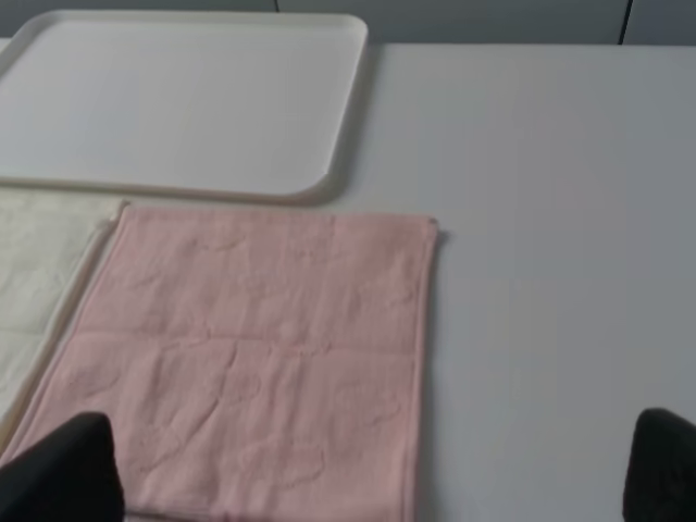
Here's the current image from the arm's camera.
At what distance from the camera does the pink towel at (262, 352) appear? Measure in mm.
414 millimeters.
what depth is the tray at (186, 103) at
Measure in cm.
58 centimeters.
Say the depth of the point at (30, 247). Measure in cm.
48 centimeters.
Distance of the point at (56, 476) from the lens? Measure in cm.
10 centimeters.
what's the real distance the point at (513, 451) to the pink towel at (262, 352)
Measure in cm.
16 centimeters.
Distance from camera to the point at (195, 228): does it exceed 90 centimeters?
Nope.
